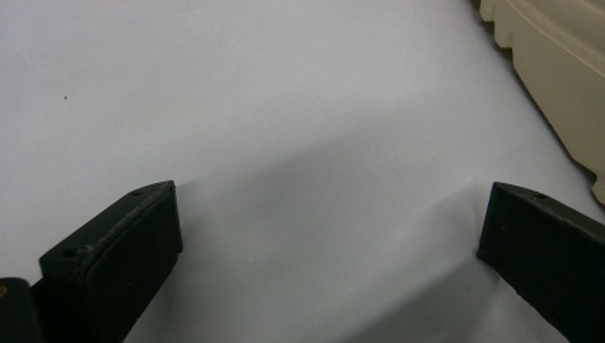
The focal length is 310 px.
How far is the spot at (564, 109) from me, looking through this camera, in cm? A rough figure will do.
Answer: 12 centimetres.
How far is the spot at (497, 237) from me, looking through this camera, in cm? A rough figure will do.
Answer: 9 centimetres.
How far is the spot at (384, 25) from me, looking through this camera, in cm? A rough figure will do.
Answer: 15 centimetres.
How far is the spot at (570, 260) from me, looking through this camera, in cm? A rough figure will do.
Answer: 7 centimetres.
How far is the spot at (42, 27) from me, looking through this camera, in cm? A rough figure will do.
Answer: 14 centimetres.
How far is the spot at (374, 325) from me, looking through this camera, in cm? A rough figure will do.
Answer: 10 centimetres.
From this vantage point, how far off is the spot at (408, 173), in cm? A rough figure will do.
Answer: 12 centimetres.
